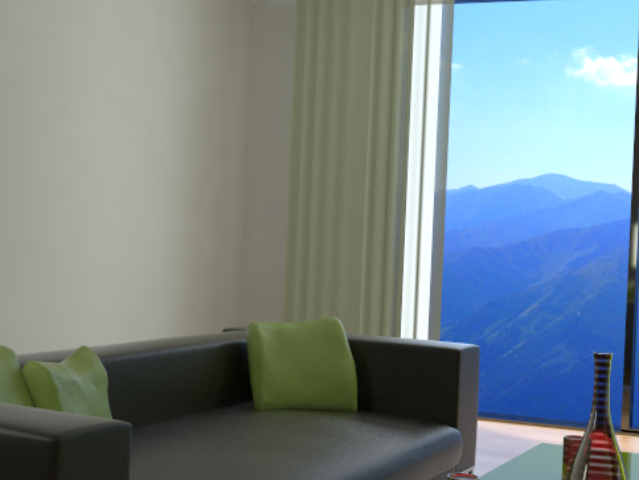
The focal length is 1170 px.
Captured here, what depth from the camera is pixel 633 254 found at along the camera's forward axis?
6334 millimetres

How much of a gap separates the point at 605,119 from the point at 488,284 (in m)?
2.15

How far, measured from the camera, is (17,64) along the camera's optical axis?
5.44 meters

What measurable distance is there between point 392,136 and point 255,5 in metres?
1.32

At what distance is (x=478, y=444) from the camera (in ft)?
19.1

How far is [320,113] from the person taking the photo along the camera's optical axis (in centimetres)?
699

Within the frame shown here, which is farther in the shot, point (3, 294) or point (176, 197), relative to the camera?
point (176, 197)

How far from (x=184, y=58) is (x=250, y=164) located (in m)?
0.92

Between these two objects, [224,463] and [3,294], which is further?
[3,294]

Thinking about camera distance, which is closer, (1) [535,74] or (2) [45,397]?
(2) [45,397]

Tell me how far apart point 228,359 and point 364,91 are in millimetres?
2957

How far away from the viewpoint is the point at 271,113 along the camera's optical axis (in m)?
7.28

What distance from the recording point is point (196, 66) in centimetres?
680

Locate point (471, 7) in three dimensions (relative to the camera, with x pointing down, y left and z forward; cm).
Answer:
(-249, -163, 1249)

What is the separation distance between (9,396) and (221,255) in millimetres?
4171

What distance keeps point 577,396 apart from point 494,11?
4218 mm

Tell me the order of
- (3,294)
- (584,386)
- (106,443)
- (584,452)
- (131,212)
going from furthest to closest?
1. (584,386)
2. (131,212)
3. (3,294)
4. (584,452)
5. (106,443)

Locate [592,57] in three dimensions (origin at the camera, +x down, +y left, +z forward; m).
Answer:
(-1.95, -2.91, 12.41)

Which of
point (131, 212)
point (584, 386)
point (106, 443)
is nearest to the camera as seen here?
point (106, 443)

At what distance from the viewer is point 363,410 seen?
4349mm

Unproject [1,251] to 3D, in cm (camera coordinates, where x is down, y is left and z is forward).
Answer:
(5, 144, 539)

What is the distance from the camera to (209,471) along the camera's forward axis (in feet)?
10.4

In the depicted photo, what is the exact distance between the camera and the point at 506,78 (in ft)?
41.1
